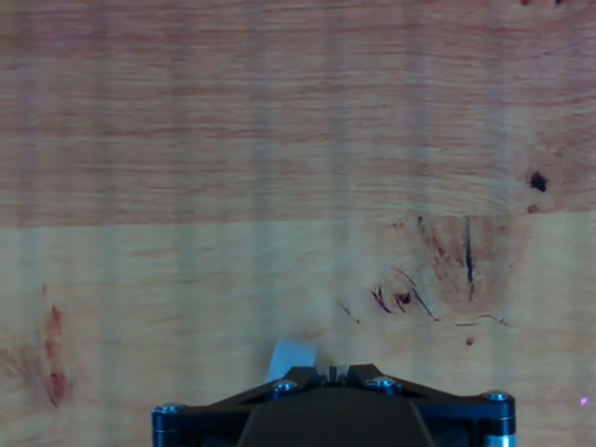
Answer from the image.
Input: Distance of the wooden tabletop at 184,148 from the lens, in centimeters?
Output: approximately 29.4cm
Input: Is the surface at 239,355 nearer than 50cm to the camera or not?
Output: yes
Input: How far off is the surface at 560,370 from whoever took this picture, in centimeters?
Output: approximately 27.6cm
Input: How far from the camera would you say the surface at 400,83 is, in centimeters?
Output: approximately 28.5cm
Input: What's the range from the camera to the surface at 381,278, in centimeters?
Output: approximately 28.5cm
Input: What is the Euclidean distance between the wooden tabletop at 184,148 and the surface at 400,83, in centimeters?
Output: approximately 11.6cm
Input: At what distance from the camera does the surface at 134,251 appear, in centimeters?
Output: approximately 29.6cm
